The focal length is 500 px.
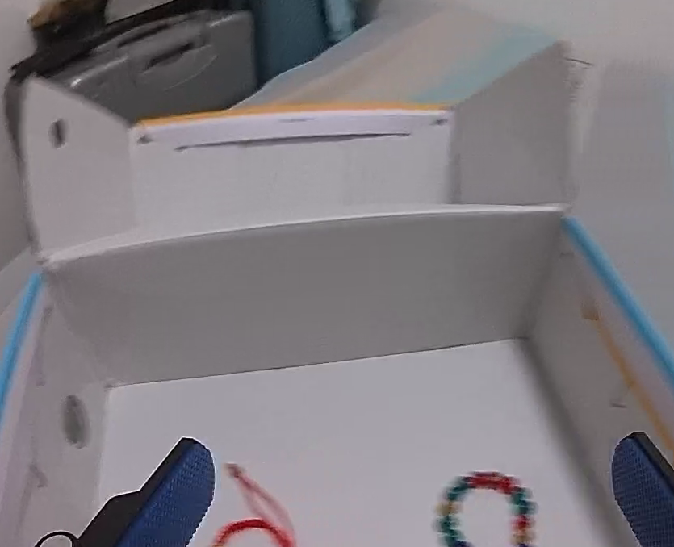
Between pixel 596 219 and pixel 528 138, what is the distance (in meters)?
0.24

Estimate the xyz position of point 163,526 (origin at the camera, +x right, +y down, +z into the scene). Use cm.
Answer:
(-3.6, 4.9, 8.5)

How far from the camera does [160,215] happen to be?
0.49m

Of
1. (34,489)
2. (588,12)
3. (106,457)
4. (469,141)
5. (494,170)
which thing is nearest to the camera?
(34,489)

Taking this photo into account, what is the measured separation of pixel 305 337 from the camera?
1.106ft

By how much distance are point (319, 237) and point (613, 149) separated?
2.048ft

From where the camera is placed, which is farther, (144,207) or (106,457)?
(144,207)

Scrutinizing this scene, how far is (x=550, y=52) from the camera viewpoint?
0.30 m

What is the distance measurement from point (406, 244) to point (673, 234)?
41.5cm

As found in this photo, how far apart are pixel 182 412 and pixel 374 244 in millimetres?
177

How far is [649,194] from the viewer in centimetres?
57.8

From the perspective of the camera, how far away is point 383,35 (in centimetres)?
104.7

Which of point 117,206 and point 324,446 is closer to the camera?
point 324,446

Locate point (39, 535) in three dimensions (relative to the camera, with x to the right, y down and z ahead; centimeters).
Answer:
(-16.0, 12.8, 19.7)

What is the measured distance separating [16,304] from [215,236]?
11.53 inches

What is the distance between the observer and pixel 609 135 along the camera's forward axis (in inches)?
28.84

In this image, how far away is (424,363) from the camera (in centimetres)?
35.4

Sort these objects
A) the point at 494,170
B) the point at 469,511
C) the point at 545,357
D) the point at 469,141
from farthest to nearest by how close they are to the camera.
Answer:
1. the point at 469,141
2. the point at 494,170
3. the point at 545,357
4. the point at 469,511

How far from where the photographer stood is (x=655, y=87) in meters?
0.91

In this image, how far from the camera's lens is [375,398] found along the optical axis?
33.2cm

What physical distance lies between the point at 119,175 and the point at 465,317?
34.3 cm

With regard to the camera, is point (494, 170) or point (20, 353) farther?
point (494, 170)

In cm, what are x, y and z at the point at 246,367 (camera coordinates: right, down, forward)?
(-6.6, 6.6, 34.8)
